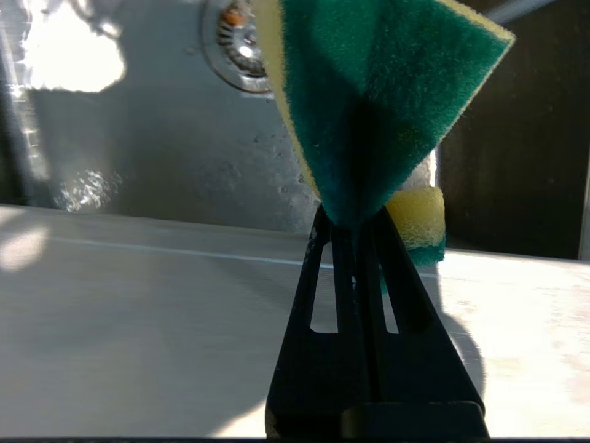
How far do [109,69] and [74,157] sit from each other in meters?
0.096

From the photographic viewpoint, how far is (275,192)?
507 millimetres

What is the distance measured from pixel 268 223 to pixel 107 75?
23.9cm

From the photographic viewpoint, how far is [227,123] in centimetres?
47.1

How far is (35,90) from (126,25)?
4.30 inches

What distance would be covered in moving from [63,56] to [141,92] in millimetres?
75

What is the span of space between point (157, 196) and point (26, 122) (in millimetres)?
139

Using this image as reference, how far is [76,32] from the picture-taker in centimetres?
40.0

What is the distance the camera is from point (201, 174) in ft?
1.545

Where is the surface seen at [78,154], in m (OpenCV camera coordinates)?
(-0.223, -0.069, 0.421)

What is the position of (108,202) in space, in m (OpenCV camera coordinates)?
(-0.202, -0.021, 0.443)

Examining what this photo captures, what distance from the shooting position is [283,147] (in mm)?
500

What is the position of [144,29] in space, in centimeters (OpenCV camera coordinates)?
(-15.5, -19.9, 42.1)

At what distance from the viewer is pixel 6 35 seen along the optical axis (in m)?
0.379

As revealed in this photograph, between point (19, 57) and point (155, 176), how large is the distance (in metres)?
0.160

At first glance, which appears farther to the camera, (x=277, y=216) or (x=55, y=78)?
(x=277, y=216)

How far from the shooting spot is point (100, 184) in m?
0.436

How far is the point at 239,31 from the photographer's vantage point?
453mm

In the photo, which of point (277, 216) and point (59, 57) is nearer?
point (59, 57)

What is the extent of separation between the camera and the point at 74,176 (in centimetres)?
42.5
